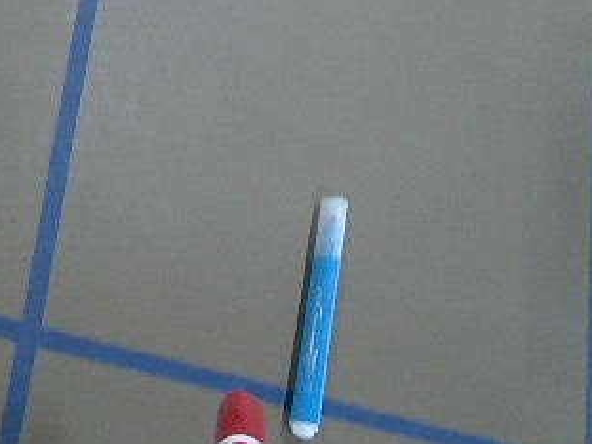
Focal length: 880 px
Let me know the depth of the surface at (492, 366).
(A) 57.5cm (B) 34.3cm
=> A
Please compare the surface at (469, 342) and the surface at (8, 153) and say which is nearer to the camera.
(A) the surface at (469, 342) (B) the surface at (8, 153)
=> B
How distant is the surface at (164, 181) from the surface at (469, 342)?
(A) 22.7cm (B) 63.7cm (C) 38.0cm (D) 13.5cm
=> A
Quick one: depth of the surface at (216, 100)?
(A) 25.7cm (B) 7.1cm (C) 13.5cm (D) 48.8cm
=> D
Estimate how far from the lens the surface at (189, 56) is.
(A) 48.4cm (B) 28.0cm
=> A
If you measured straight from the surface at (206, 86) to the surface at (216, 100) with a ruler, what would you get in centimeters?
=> 0.9cm.
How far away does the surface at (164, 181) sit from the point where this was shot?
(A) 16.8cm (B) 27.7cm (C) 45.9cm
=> C
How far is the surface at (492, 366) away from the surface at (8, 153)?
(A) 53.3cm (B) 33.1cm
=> B
